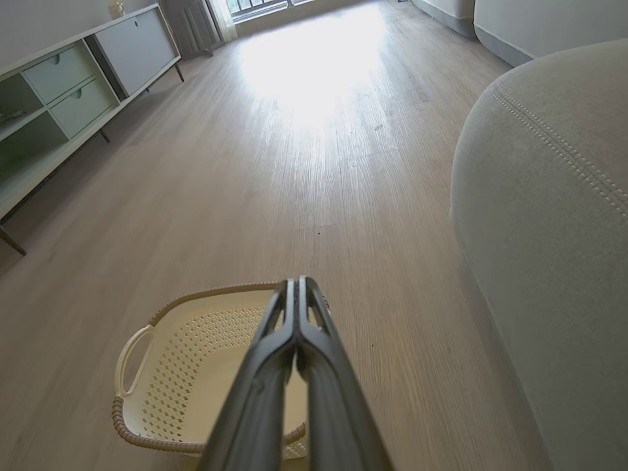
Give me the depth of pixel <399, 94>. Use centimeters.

123.6 centimeters

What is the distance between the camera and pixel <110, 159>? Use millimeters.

1506 millimeters

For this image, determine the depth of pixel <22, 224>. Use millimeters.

1231 millimeters

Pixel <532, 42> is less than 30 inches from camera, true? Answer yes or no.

no

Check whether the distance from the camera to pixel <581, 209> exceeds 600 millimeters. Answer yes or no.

no

